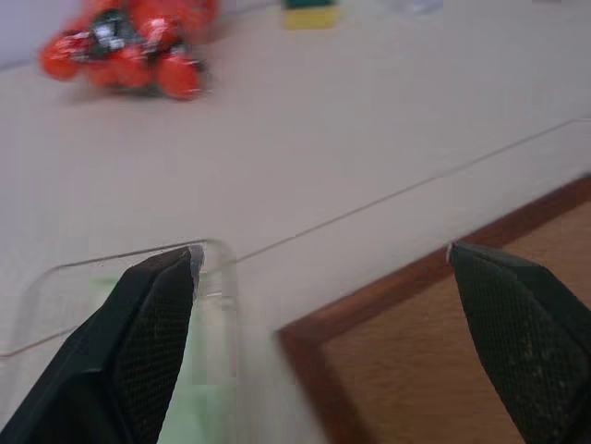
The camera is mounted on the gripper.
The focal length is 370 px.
Please report the distance between the lens and point (141, 376). Roughly is fine.
7 centimeters

How far is point (585, 200) beyond point (547, 342) as seen from the camera? Roughly is fine.
19 centimeters

Any idea how far point (585, 200) is from point (42, 347)? Roughly is fine.
36 centimeters

Does point (42, 347) sit beyond the 10 centimeters mark from the camera? True or false?
True

Is it more than 5 centimeters from the camera to point (510, 270)? True or false?
True

Quick one: point (245, 257) nearer the lens than point (188, 96)? True or false?
True

